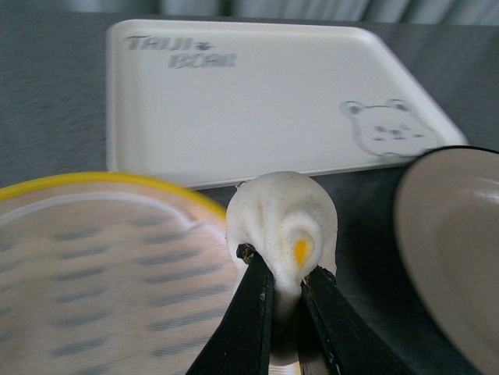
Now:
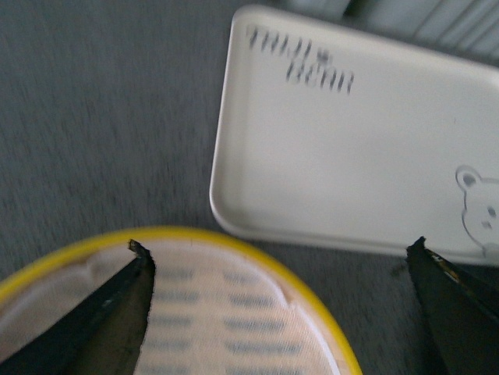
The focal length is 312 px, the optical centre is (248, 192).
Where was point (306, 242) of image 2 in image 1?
[216, 186]
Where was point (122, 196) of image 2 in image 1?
hidden
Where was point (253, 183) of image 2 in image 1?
[155, 152]
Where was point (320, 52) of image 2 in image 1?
[200, 45]
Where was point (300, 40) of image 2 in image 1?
[179, 39]
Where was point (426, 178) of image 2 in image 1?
[317, 117]
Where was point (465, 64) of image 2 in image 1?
[328, 28]
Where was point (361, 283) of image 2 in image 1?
hidden
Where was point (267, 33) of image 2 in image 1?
[147, 38]
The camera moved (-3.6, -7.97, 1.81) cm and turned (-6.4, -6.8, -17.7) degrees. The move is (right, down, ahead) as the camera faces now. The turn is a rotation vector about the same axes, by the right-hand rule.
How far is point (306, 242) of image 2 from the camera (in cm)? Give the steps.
Same point in image 1: (216, 186)
Lens distortion: small
Corrected for the turn = (216, 186) rotated by (6.4, 6.8, 17.7) degrees = (261, 148)
Disparity in y = 148 - 242 = -94 px
Pixels from centre = 148 - 192 = -44 px
Depth = (focal length · move down - pixels from centre · move ahead) / disparity = (312 · (-7.97) - (-44) · 1.81) / (-94) = (-2486.64 - (-79.64)) / (-94) = -2407 / (-94) = 25.6 cm
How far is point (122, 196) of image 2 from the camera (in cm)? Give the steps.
Same point in image 1: hidden, so can't triangulate
Estimated depth ≈ 23.9 cm
